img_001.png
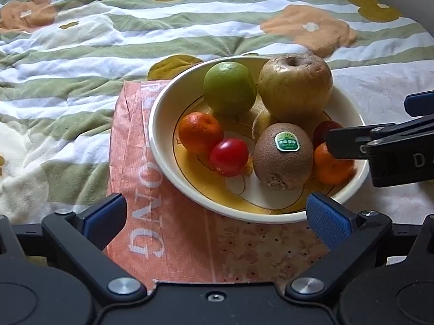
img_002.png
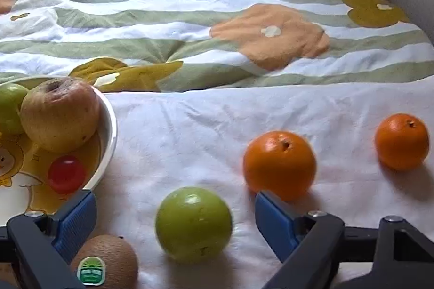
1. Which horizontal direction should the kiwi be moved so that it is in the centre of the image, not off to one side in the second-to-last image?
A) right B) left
B
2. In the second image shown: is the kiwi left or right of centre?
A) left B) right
A
